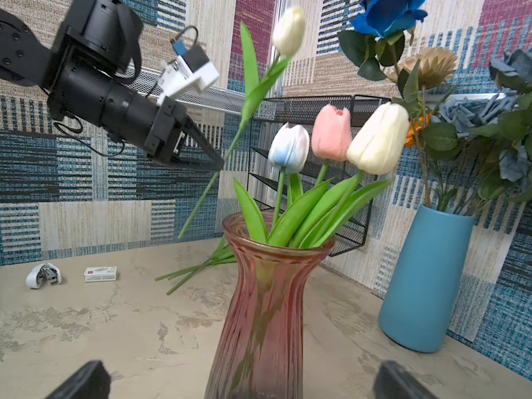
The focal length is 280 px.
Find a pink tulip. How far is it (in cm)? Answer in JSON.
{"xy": [333, 121], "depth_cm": 24.2}
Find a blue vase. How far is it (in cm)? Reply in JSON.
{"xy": [416, 311], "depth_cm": 44.1}
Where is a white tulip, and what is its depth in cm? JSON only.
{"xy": [377, 145], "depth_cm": 19.3}
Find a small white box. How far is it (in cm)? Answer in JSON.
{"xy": [95, 273], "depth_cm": 55.6}
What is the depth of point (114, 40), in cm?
30.4
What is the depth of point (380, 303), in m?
0.594
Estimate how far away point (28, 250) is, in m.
0.650
